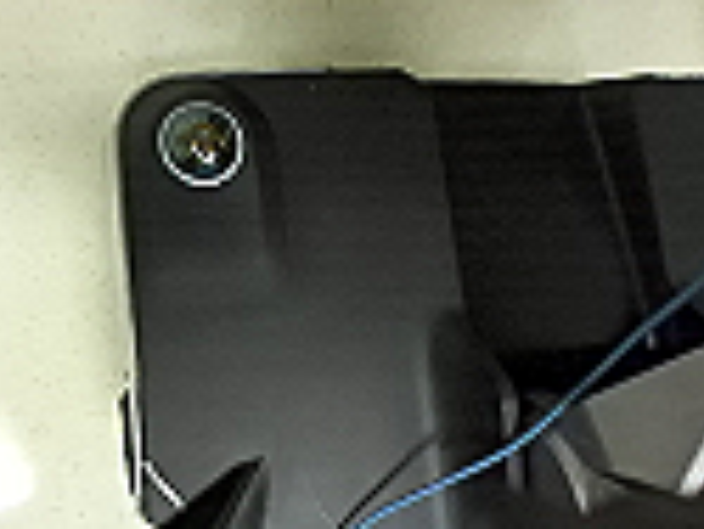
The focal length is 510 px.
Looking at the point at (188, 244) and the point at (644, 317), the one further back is the point at (644, 317).
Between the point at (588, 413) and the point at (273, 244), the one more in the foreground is the point at (588, 413).
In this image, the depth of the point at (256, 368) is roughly 13.0 inches.
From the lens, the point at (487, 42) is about 28.7 inches away.
